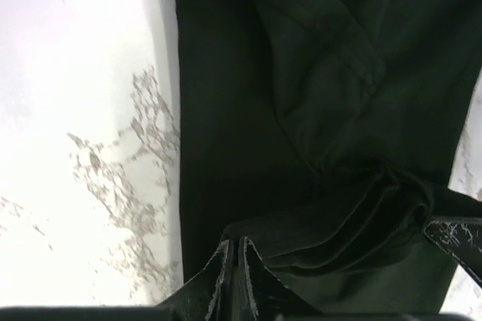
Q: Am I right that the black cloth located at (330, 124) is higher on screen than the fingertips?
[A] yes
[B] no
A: [A]
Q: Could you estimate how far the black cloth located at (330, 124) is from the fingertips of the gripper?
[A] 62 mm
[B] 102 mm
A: [B]
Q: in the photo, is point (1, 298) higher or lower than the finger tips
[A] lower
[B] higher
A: [A]
